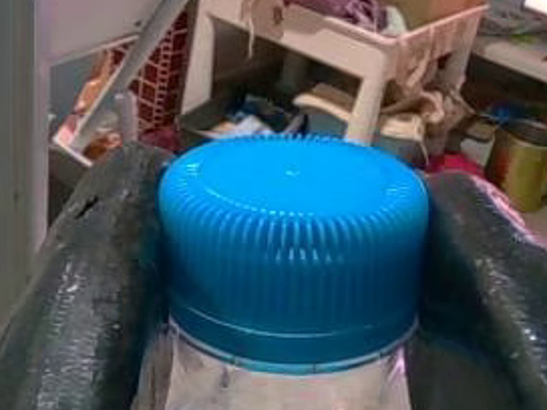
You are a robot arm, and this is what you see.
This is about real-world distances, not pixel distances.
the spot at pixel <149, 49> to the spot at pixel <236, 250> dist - 33 inches
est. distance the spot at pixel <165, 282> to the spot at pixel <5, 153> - 15 inches
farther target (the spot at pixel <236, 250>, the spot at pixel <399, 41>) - the spot at pixel <399, 41>
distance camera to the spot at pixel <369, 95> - 61 inches
